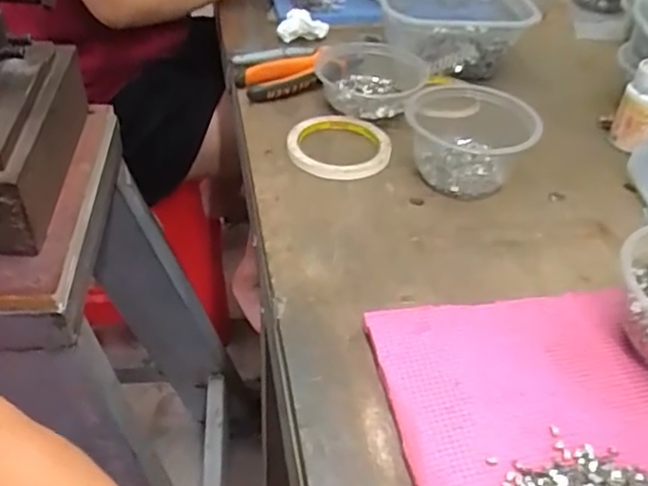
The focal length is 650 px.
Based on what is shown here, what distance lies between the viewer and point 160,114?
0.97 metres

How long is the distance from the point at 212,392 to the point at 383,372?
0.70m

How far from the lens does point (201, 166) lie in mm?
998

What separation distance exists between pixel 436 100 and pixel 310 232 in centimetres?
20.1

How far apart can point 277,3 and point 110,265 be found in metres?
0.42

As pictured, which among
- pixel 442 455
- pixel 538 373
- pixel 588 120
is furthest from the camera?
pixel 588 120

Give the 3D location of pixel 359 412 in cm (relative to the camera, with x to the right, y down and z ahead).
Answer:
(2.2, 10.4, 39.7)

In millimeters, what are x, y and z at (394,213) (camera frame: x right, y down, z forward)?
(59, -25, 541)

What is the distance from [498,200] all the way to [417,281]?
13.2 centimetres

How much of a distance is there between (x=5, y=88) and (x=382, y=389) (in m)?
0.42

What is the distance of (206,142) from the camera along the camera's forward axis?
0.98 m

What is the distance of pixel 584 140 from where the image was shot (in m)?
0.67

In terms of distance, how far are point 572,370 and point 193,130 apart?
0.70 meters

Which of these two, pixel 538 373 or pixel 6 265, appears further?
pixel 6 265

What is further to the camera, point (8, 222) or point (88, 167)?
point (88, 167)

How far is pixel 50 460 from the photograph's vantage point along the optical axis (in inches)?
12.54

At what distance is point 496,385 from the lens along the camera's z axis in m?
0.41

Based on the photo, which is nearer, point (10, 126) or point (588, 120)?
point (10, 126)

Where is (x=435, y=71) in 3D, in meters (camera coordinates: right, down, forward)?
(0.125, -0.192, 0.720)

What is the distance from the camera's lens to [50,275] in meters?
0.52

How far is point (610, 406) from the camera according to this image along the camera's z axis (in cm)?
40.0

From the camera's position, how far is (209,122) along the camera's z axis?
94.6cm

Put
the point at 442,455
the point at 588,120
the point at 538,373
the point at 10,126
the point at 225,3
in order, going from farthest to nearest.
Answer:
1. the point at 225,3
2. the point at 588,120
3. the point at 10,126
4. the point at 538,373
5. the point at 442,455
